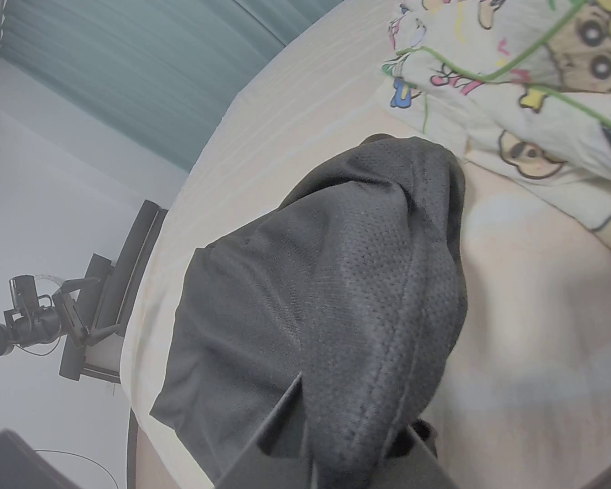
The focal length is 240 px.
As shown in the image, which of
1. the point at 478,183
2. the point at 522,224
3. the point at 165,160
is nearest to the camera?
the point at 522,224

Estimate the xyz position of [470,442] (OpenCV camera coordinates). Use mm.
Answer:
(60, 74, 59)

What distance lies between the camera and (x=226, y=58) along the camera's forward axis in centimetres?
125.5

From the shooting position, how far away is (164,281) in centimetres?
46.9

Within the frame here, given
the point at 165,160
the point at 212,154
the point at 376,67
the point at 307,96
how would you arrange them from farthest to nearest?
1. the point at 165,160
2. the point at 212,154
3. the point at 307,96
4. the point at 376,67

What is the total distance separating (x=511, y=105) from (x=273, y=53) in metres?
1.622

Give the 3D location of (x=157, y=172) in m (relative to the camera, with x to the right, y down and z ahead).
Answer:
(-1.447, -0.690, 2.053)

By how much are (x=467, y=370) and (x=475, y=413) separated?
0.017 m

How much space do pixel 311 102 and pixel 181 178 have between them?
7.695ft

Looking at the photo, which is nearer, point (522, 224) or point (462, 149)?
point (522, 224)

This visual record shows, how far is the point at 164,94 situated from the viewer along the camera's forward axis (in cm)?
149.2

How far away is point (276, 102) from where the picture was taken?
0.435 m

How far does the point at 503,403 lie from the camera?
0.058m

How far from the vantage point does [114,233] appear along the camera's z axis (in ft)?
5.928

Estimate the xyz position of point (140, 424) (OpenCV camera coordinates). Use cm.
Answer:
(-30.0, 31.6, 31.0)

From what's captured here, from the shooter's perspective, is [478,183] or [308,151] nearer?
[478,183]

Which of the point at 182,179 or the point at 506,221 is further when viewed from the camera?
the point at 182,179

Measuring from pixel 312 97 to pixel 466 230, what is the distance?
301 mm

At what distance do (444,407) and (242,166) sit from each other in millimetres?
400

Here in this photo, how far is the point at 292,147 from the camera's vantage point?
27.5 cm

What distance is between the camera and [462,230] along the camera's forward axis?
0.323 ft

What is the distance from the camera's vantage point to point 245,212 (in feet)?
0.944

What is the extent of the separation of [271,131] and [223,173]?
0.156m
